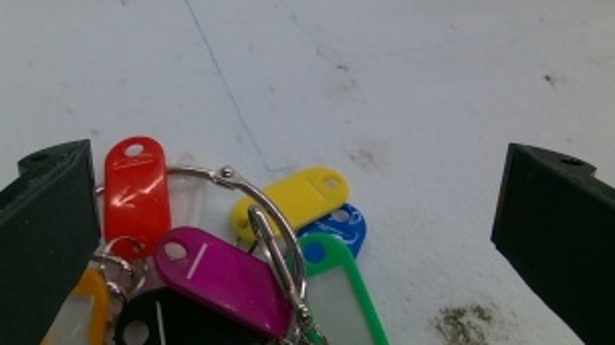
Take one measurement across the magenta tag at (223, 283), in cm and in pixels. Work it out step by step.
Real size ~ 1.9 cm
Opposite edges: (212, 307), (240, 250)
Size in pixels = sqrt((240 - 212)**2 + (307 - 250)**2) = 64 px
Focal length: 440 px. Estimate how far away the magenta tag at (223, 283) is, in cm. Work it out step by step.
Distance from the camera = focal length * real size / size in pixels = 440 * 1.9 / 64 = 13.1 cm
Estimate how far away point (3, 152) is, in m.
0.171
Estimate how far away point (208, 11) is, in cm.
24.0
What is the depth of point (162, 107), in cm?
19.4
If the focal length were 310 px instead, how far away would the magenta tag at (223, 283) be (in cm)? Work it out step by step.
Distance from the camera = focal length * real size / size in pixels = 310 * 1.9 / 64 = 9.2 cm
